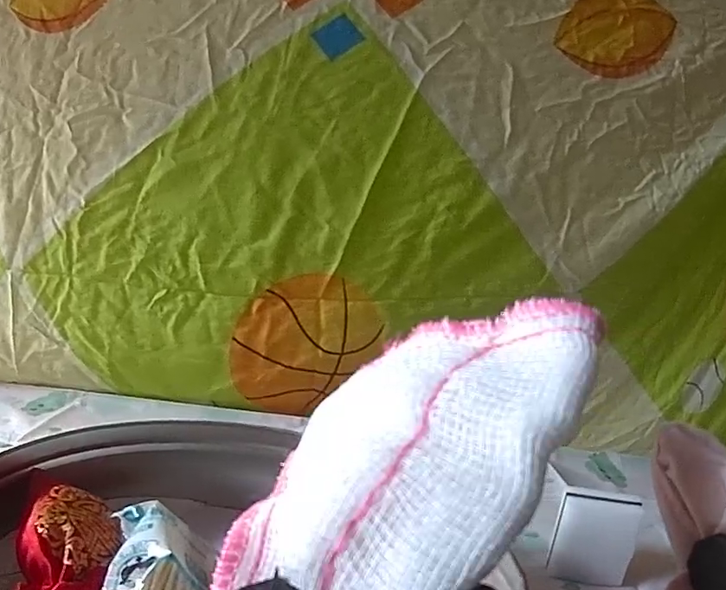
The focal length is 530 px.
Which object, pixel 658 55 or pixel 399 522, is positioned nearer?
pixel 399 522

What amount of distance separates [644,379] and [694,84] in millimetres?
343

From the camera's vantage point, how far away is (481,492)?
8.9cm

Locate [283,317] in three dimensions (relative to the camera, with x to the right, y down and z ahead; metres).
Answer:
(-0.073, 0.019, 0.481)

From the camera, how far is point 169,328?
0.479 metres

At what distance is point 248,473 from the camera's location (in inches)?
12.23

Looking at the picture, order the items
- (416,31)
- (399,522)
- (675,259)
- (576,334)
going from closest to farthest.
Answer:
(399,522) < (576,334) < (416,31) < (675,259)

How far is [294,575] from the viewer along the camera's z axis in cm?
8.7

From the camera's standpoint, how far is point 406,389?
0.117m

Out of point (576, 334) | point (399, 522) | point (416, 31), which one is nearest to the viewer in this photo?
point (399, 522)

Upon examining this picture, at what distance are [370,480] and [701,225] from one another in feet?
1.828

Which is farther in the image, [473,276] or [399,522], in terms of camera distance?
[473,276]

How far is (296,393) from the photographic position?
502 mm

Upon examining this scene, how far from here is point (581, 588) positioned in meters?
0.273

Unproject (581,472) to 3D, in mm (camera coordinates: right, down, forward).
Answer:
(215, 166, 464)

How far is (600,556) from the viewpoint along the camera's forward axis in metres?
0.276

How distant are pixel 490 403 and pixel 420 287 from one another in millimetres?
382

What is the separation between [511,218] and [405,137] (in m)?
0.121

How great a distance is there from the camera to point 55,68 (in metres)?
0.435

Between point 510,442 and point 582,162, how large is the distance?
0.451 metres

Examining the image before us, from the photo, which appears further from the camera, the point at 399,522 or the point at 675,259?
the point at 675,259

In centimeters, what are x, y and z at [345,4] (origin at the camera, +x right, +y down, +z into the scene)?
(-1.6, -27.7, 44.5)

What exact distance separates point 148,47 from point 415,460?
48.9 centimetres
